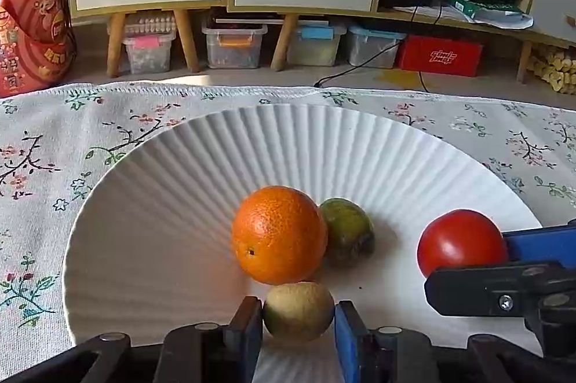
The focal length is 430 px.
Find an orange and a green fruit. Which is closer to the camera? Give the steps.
Orange: at (280, 228), depth: about 17.0 cm
Green fruit: at (350, 231), depth: about 19.1 cm
Depths: 17.0 < 19.1
Closer to the camera: orange
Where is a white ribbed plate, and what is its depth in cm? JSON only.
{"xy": [151, 265], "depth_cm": 16.6}
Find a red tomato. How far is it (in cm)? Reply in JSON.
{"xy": [463, 236], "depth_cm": 15.3}
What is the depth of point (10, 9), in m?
0.79
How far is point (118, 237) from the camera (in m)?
0.16
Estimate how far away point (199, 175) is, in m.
0.21
